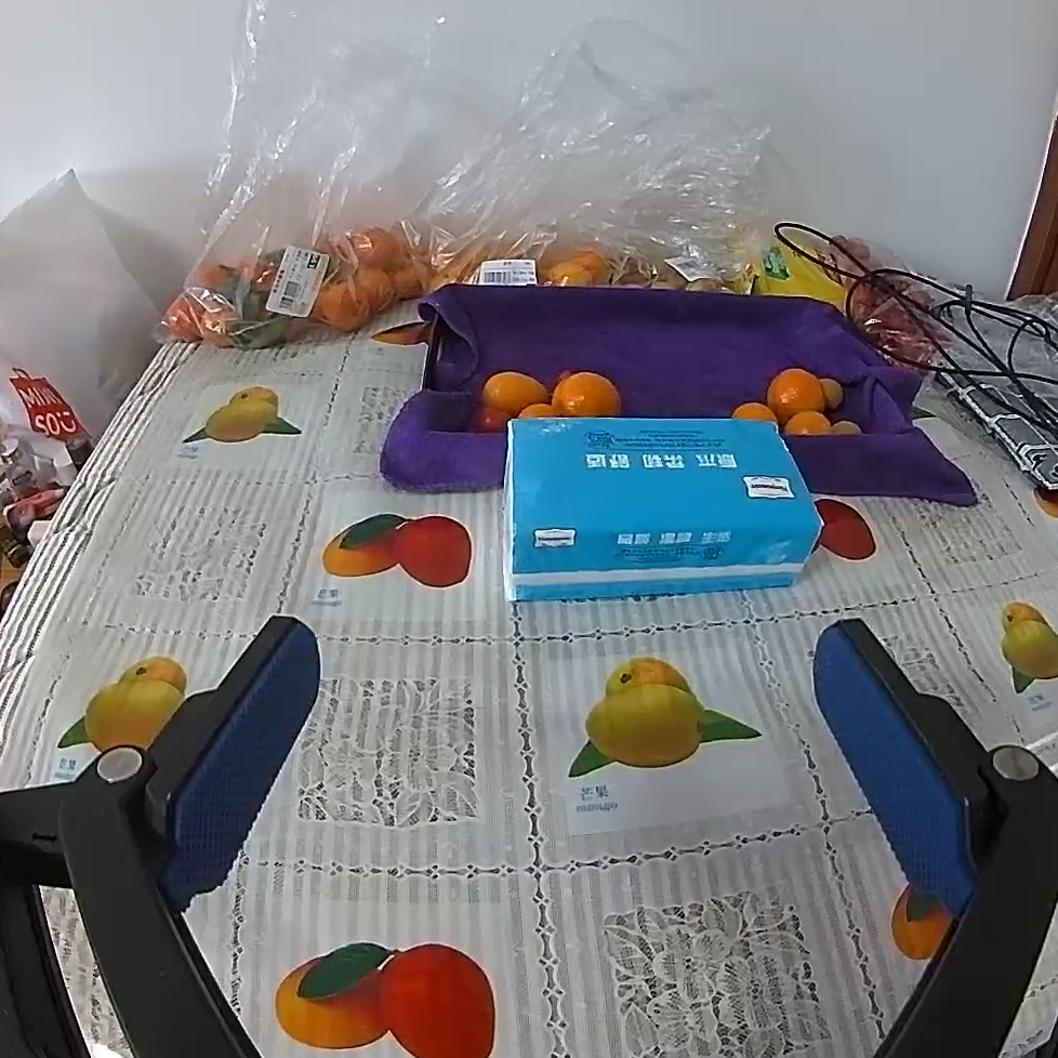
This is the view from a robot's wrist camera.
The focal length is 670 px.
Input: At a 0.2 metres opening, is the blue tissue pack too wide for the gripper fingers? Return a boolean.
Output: False
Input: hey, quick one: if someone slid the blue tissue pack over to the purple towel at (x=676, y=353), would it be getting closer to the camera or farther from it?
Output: Farther
